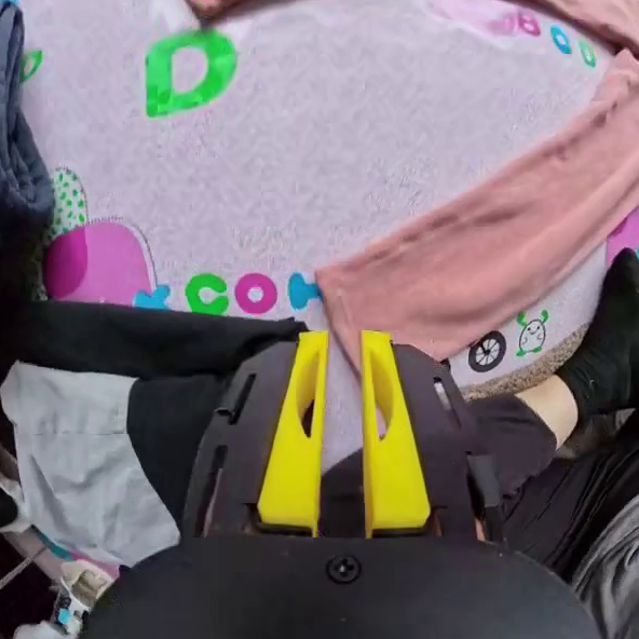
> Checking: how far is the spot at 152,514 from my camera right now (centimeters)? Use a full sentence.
The spot at 152,514 appears at a camera distance of 26.6cm.
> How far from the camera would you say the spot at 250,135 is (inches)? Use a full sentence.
From the lens, the spot at 250,135 is about 9.8in away.
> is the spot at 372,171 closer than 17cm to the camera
No.
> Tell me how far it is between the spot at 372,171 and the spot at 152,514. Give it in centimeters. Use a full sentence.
The vector from the spot at 372,171 to the spot at 152,514 has a length of 43.3cm.
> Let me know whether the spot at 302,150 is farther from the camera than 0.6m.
No.
